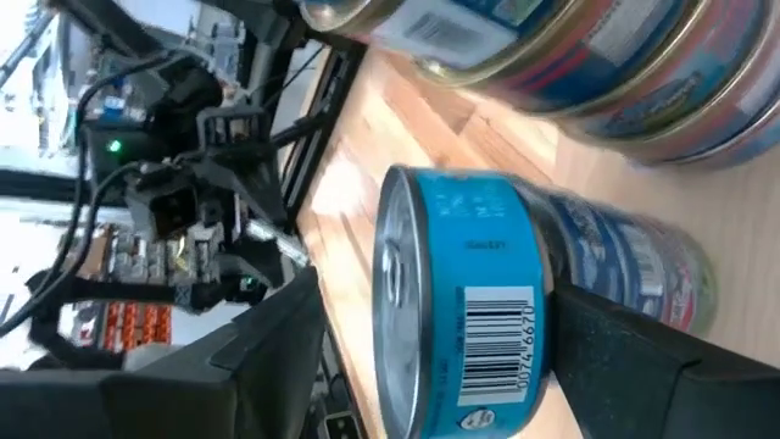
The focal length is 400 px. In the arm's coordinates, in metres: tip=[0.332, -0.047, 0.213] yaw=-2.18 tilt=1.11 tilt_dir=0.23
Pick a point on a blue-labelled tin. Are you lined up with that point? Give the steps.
Blue-labelled tin: pixel (461, 270)
Where the gripper would land if lowered vertically: (434, 289)
Gap right in the image ≈ 0.018 m
Gap up in the image ≈ 0.003 m
Image right, in the arm's axes = (cos(yaw), sin(yaw)) = (cos(-2.18), sin(-2.18)) = (-0.572, -0.820)
Image up, in the arm's axes = (-sin(yaw), cos(yaw)) = (0.820, -0.572)
Move = gap right × image right + gap up × image up = 0.018 × (-0.572, -0.820) + 0.003 × (0.820, -0.572) = (-0.008, -0.016) m
New position = tip + move = (0.332, -0.047) + (-0.008, -0.016) = (0.324, -0.063) m
Distance to move = √((-0.008)² + (-0.016)²) = 0.018 m
Lined up (within 0.02 m)? 0.018 < 0.02, so yes
